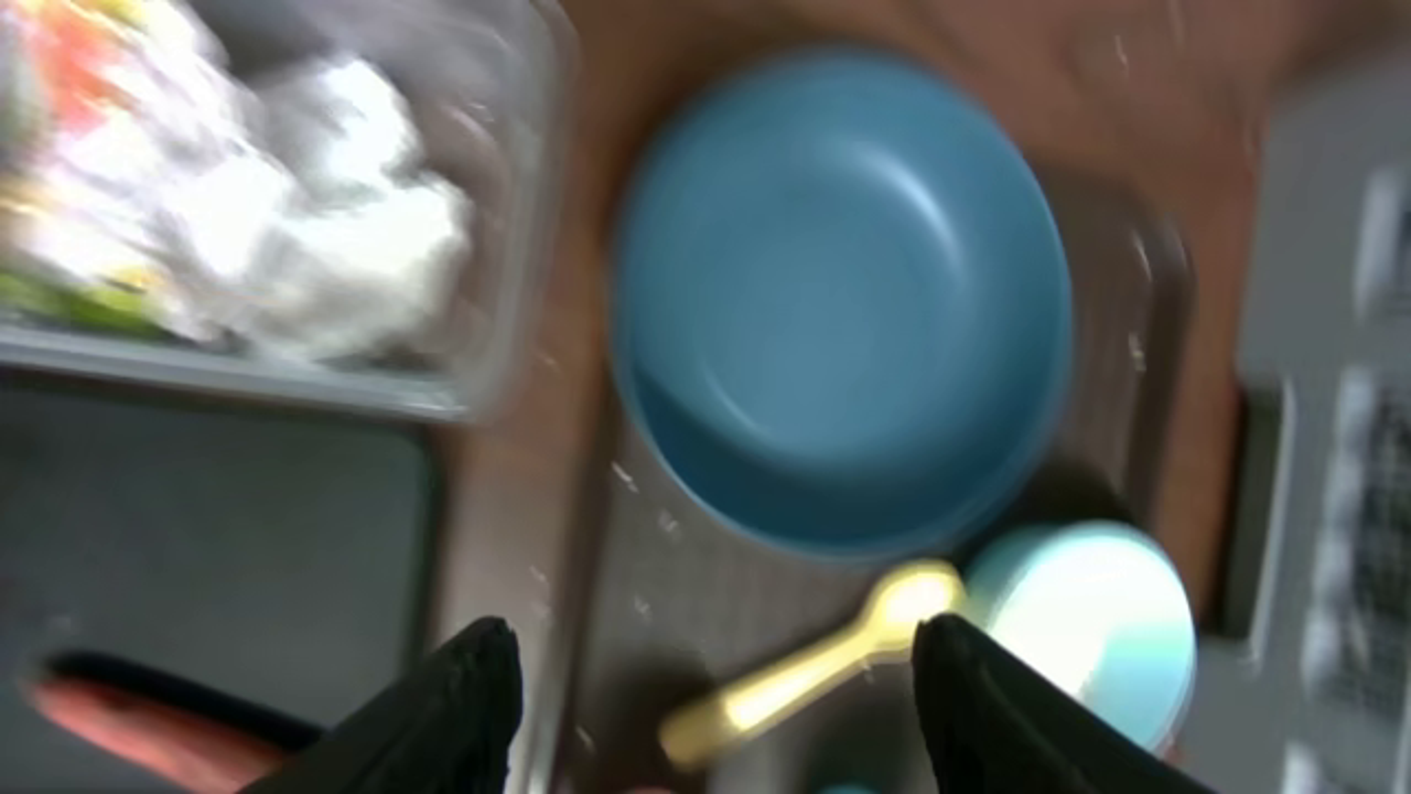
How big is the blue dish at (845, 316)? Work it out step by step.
Actual span ~ 20.3 cm
Opposite edges: (842, 51), (842, 556)
Span in pixels = 556 - 51 = 505 px
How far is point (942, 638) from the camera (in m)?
0.084
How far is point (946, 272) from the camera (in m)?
0.339
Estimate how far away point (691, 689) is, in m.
0.329
